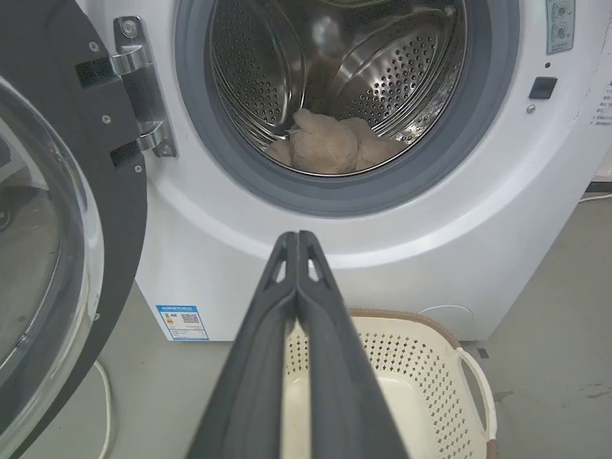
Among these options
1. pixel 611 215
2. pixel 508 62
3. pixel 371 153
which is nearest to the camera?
pixel 508 62

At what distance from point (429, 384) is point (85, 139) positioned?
0.565 meters

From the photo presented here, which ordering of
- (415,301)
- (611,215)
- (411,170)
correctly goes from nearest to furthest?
1. (411,170)
2. (415,301)
3. (611,215)

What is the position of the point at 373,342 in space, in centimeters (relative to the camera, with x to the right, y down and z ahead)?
(11.2, 19.2, 52.8)

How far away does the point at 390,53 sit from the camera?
2.073 ft

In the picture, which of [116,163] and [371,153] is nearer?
[116,163]

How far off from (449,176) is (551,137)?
0.113 metres

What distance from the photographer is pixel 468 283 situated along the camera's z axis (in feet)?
1.550

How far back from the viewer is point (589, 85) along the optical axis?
0.944 ft

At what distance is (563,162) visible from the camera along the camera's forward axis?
0.339 m

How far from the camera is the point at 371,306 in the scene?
513 millimetres

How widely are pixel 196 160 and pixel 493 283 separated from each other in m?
0.463

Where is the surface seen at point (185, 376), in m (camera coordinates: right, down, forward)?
(-0.223, 0.271, 0.574)

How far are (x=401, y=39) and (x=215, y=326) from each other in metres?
0.664

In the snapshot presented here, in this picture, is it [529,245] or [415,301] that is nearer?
[529,245]

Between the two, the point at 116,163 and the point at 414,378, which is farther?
the point at 414,378

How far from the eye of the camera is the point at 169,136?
0.347m

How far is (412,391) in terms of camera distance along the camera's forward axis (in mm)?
534

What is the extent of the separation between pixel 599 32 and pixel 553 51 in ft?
0.122

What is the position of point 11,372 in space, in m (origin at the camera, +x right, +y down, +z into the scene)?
(-0.238, 0.116, 0.243)

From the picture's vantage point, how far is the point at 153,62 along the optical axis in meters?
0.301

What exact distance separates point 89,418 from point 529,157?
2.513ft

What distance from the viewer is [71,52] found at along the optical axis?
22.6 centimetres
